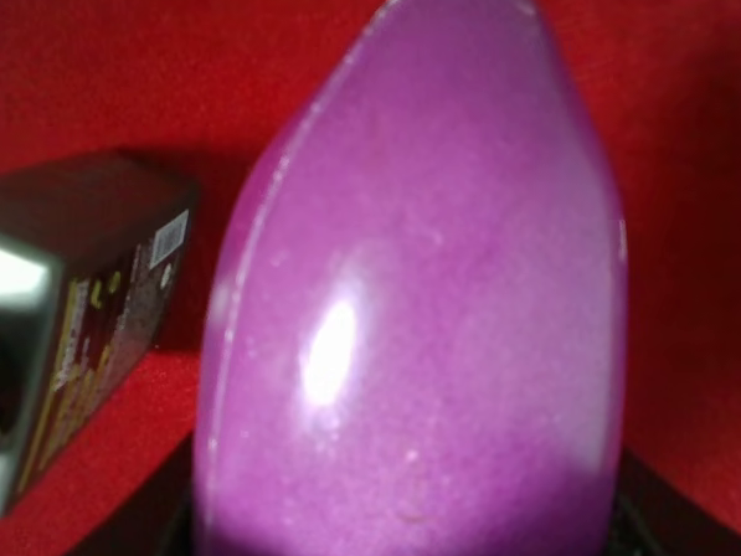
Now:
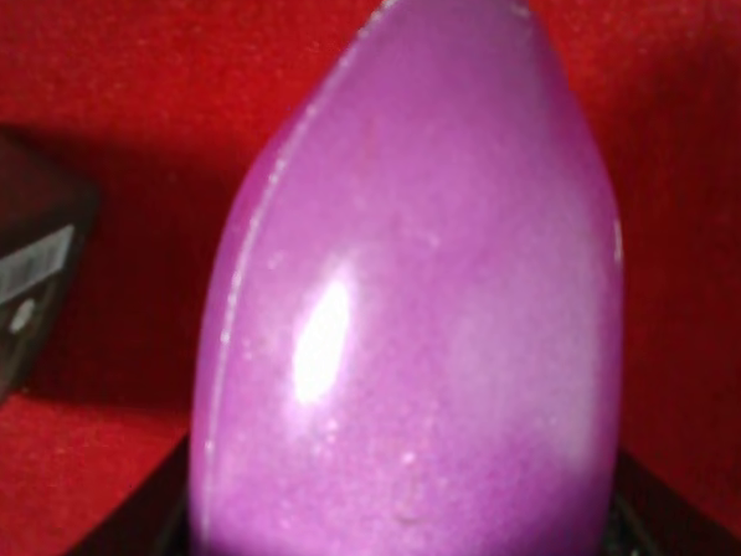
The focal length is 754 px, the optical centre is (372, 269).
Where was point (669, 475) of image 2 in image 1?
[637, 330]
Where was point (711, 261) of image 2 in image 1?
[639, 167]
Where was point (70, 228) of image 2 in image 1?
[186, 212]
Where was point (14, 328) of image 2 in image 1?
[161, 285]
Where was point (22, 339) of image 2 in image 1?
[163, 297]
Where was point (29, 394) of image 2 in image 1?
[160, 349]
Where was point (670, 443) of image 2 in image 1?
[634, 305]
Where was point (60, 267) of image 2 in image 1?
[182, 241]
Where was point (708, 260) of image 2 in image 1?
[636, 166]
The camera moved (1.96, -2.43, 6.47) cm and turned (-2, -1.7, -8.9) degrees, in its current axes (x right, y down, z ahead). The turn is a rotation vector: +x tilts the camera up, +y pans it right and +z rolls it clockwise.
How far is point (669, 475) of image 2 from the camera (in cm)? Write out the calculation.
In image 1: (637, 330)
Lens distortion: small
Corrected for the turn = (637, 330) rotated by (2, 1.7, 8.9) degrees = (651, 346)
Shift in y = 346 - 475 = -129 px
Pixels from centre = 346 - 269 = 77 px
Depth = (focal length × move down - pixels from centre × move ahead) / shift = (754 × (-2.43) - 77 × 6.47) / (-129) = (-1832.22 - 498.19) / (-129) = -2330.41 / (-129) = 18.1 cm
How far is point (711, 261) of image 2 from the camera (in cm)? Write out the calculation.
In image 1: (639, 167)
Lens distortion: small
Corrected for the turn = (639, 167) rotated by (2, 1.7, 8.9) degrees = (681, 184)
Shift in y = 184 - 261 = -77 px
Pixels from centre = 184 - 269 = -85 px
Depth = (focal length × move down - pixels from centre × move ahead) / shift = (754 × (-2.43) - (-85) × 6.47) / (-77) = (-1832.22 - (-549.95)) / (-77) = -1282.27 / (-77) = 16.7 cm
